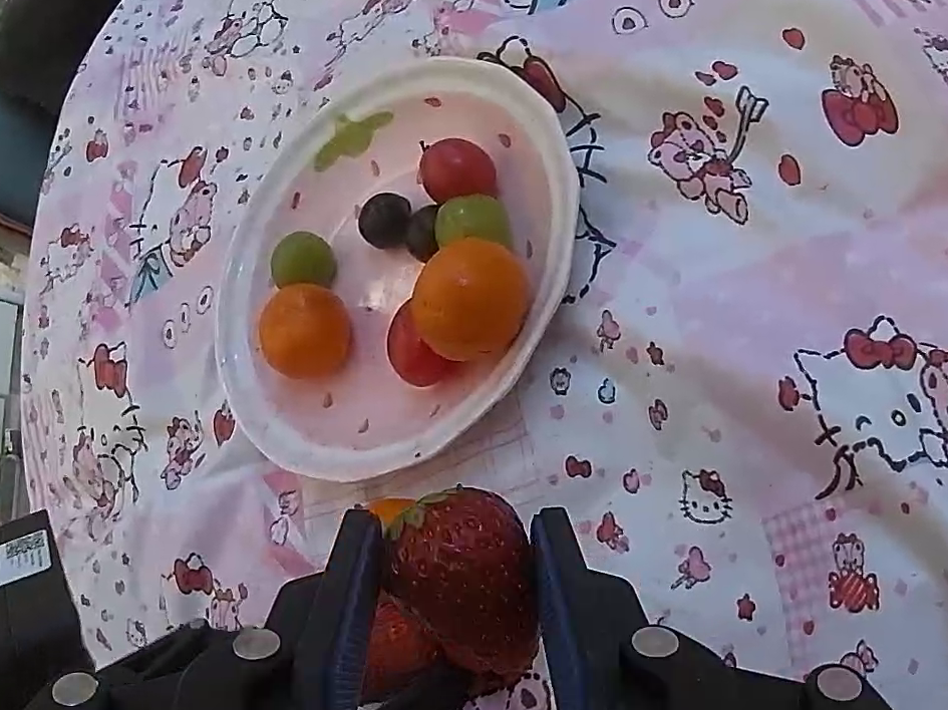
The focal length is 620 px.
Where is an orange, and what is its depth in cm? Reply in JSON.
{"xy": [471, 295], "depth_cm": 20.4}
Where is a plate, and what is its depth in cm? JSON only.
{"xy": [349, 425], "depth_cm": 26.6}
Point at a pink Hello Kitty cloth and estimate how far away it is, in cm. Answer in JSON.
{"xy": [895, 27], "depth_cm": 14.2}
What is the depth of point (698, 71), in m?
0.19
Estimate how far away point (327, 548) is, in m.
0.26
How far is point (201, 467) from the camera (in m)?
0.32
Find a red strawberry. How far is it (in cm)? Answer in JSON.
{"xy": [460, 553], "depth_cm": 11.2}
